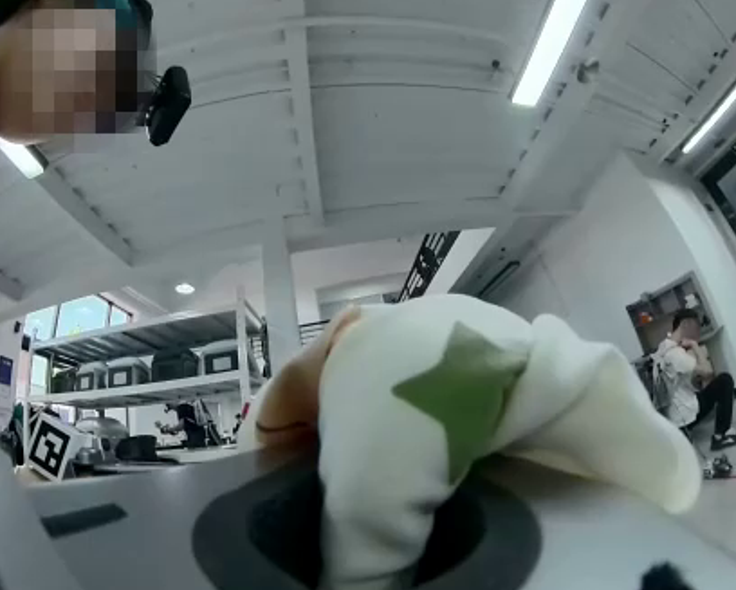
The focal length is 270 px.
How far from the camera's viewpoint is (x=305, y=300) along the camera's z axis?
8.696m

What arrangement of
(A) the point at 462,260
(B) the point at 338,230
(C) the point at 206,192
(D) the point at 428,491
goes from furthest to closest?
(A) the point at 462,260 → (B) the point at 338,230 → (C) the point at 206,192 → (D) the point at 428,491

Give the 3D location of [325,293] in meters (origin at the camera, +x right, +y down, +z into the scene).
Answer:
(-1.442, -0.062, 9.162)

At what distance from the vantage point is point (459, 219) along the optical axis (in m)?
2.717

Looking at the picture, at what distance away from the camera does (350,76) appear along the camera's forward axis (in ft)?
4.703

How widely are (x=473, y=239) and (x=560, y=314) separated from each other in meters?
1.820

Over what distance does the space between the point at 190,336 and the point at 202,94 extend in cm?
166.6

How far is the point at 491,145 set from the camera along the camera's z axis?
7.041 feet

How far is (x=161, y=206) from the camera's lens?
6.376 feet

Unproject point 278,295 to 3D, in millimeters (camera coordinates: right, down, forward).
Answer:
(-745, 0, 2208)

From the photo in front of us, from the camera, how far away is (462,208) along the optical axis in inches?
108.38

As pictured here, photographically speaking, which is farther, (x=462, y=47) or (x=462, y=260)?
(x=462, y=260)

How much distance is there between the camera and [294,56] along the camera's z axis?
114.3 cm

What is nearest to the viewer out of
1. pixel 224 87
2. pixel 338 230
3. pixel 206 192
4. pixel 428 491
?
pixel 428 491

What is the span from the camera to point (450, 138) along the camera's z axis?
2.022 m

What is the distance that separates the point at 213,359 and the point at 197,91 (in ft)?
5.504

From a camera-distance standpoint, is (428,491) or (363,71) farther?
(363,71)

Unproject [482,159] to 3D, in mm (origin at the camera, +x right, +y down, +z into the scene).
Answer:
(1079, -1284, 2297)

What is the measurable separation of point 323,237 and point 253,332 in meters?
1.078

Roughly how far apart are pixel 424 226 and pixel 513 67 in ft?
5.303

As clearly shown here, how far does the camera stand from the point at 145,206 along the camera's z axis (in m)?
1.878

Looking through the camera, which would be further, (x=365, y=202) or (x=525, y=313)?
(x=525, y=313)

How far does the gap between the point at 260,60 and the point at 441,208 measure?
2095 mm
